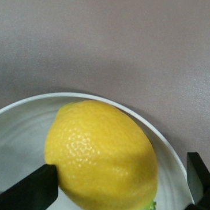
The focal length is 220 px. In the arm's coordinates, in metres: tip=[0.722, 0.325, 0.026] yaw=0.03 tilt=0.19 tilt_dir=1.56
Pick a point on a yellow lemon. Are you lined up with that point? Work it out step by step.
Yellow lemon: pixel (101, 155)
Going straight down, the gripper lands at: (121, 155)
Offset right in the picture: about -0.011 m
Offset up in the picture: about 0.009 m
Picture right, in the arm's axes = (cos(yaw), sin(yaw)) = (cos(0.03), sin(0.03)) = (1.000, 0.030)
Picture up, in the arm's axes = (-sin(yaw), cos(yaw)) = (-0.030, 1.000)
Move = offset right * picture right + offset up * picture up = -0.011 * (1.000, 0.030) + 0.009 * (-0.030, 1.000) = (-0.011, 0.009) m
Goal = tip + move = (0.722, 0.325) + (-0.011, 0.009) = (0.711, 0.334) m
Distance to move = sqrt((-0.011)^2 + 0.009^2) = 0.014 m
Lined up (within 0.02 m)? 0.014 < 0.02, so yes
